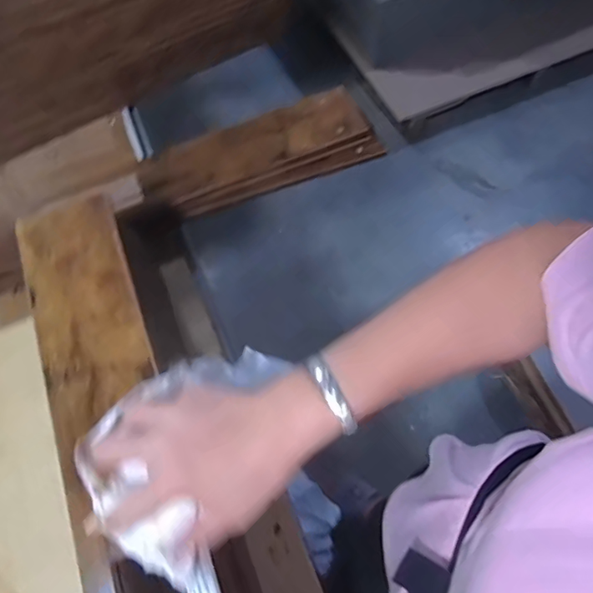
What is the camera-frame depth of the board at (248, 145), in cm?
65.0
